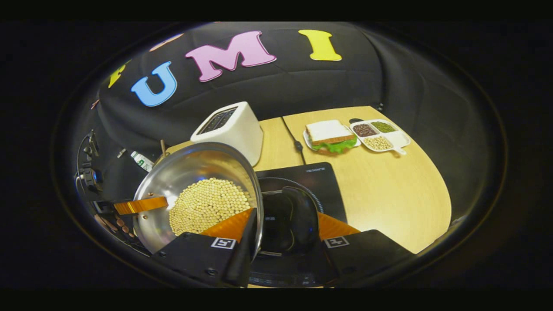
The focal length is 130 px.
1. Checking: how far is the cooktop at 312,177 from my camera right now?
Approximately 9.3 in
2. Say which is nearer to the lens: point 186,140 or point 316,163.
Point 316,163
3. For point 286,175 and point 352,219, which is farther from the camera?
Point 286,175
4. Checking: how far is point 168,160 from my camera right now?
Approximately 7.5 in
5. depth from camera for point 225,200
Approximately 7.2 in
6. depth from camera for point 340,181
Approximately 9.5 in
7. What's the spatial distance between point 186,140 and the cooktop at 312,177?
Approximately 34.2 in
